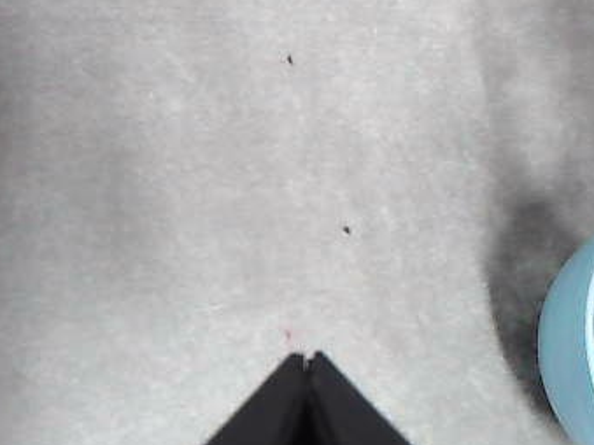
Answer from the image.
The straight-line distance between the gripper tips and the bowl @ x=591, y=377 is 20.3 cm.
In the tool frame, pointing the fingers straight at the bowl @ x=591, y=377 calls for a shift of 10.4 cm right and 8.7 cm down.
